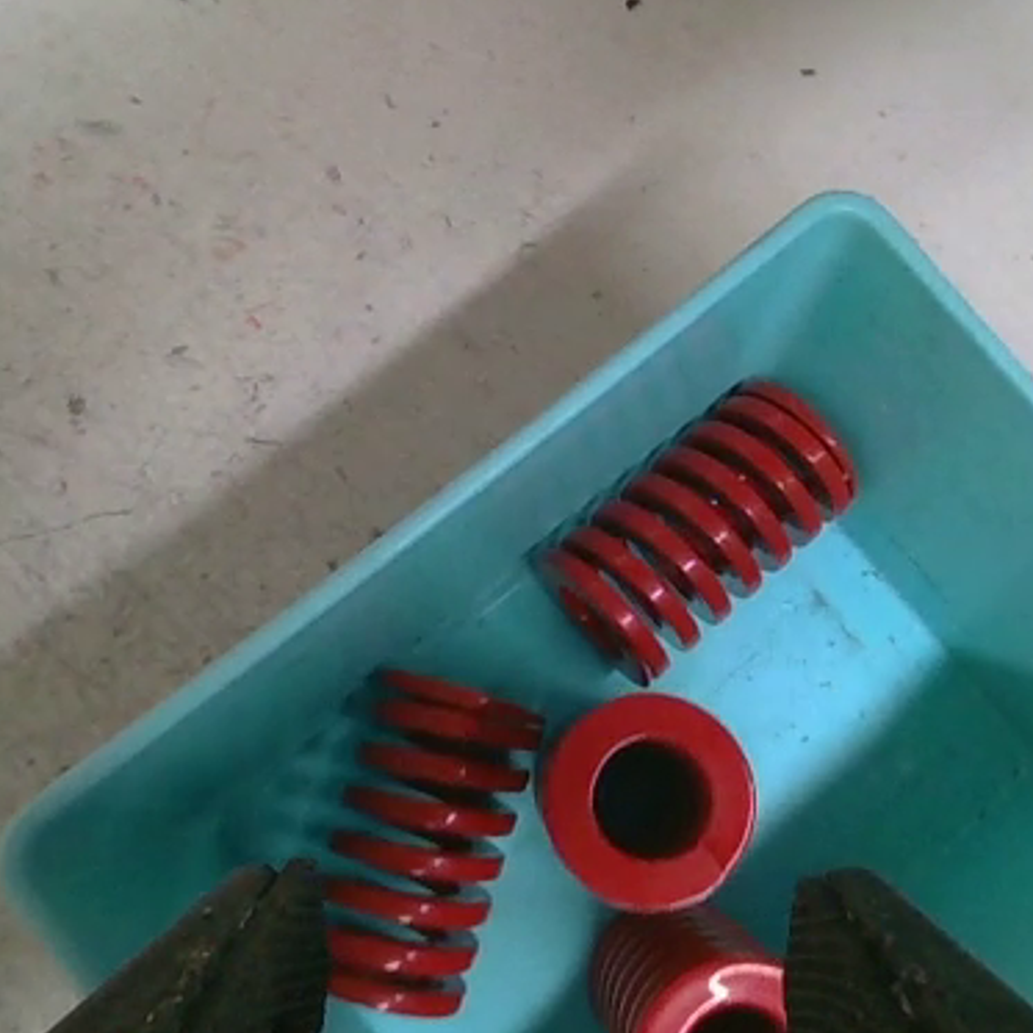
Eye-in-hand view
Tip to tip, the large red spring seen at (411,904) measures about 5 cm.
